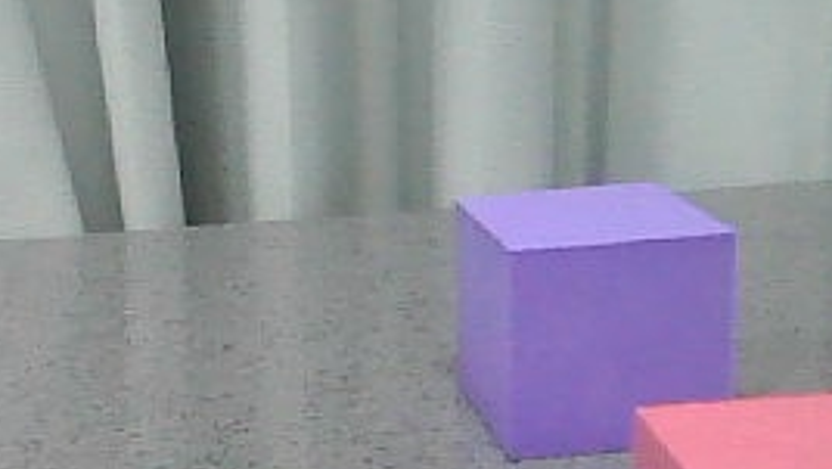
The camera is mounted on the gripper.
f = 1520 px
> camera to the purple cube at pixel column 600, row 287 distance pls
Give it in cm.
~40.3 cm
> What does the purple cube at pixel column 600, row 287 measure across? Give it in cm.
~7.7 cm
